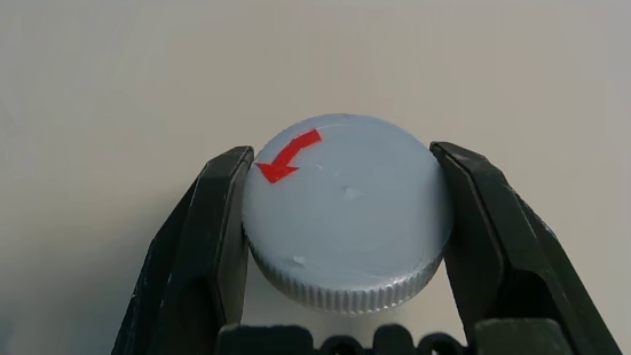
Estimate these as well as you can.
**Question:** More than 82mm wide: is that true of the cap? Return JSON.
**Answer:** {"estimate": false}

